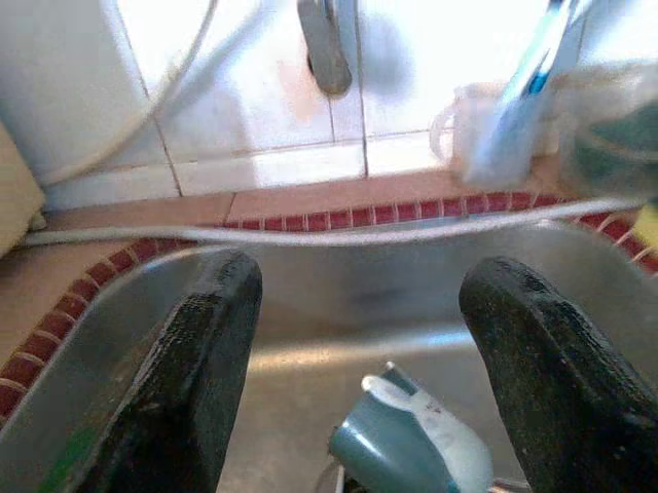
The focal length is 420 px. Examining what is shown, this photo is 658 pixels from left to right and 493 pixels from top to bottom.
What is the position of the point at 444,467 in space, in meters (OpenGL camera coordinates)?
(0.069, -0.139, -0.252)

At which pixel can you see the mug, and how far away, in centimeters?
(406, 441), 26.2 centimeters

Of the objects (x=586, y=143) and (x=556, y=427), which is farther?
(x=586, y=143)

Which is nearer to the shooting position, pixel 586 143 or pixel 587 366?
pixel 587 366

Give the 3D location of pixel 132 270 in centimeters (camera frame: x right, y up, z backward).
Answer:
(-16.1, -2.3, -33.1)

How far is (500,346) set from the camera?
0.086 meters

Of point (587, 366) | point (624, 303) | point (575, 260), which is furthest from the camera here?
point (575, 260)

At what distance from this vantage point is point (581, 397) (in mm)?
60

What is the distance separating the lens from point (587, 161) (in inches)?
12.16

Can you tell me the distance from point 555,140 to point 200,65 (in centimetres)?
29.8

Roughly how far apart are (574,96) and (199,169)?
32.3cm

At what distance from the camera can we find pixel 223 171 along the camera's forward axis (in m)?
0.404

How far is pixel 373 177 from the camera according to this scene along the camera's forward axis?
15.66 inches

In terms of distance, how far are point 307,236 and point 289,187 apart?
8.8cm

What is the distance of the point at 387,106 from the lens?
1.230 ft

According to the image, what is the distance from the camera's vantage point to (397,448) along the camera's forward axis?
0.860 ft

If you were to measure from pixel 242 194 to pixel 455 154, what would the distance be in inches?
8.03

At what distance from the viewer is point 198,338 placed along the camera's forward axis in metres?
0.066
